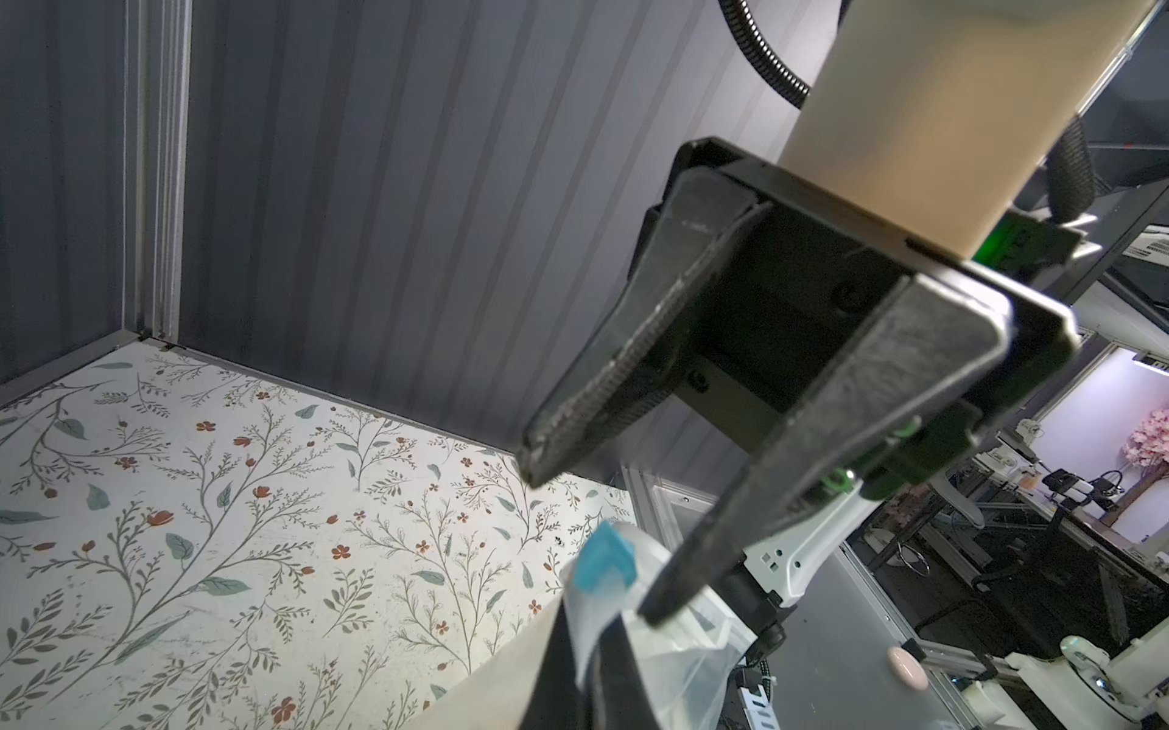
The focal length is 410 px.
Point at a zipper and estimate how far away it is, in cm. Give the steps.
Position in the image: (594, 610)
Endpoints: (566, 589), (615, 615)
Size in pixels = √((615 - 566)² + (615 - 589)²) = 55 px
True size ≈ 1.1 cm
Depth = focal length · true size / size in pixels = 410 · 1.1 / 55 = 8.2 cm
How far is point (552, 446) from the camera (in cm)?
7.9
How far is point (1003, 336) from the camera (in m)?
0.077
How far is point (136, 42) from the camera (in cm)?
41.9
